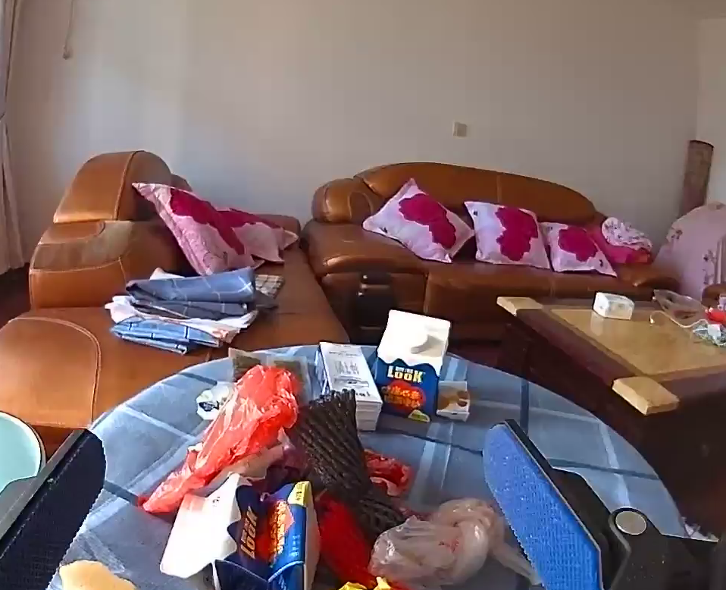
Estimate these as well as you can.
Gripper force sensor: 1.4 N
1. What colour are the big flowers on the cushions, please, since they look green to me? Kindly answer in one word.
Pink
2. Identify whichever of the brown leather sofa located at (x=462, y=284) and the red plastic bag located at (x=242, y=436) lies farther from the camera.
the brown leather sofa
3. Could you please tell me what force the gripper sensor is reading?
The gripper force sensor is reading 1.4 N.
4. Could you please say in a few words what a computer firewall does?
Blocks unwanted network traffic.
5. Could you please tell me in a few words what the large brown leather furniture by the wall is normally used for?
Sitting and relaxing on.
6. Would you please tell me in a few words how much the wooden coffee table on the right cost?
Sorry, the photo can't tell.
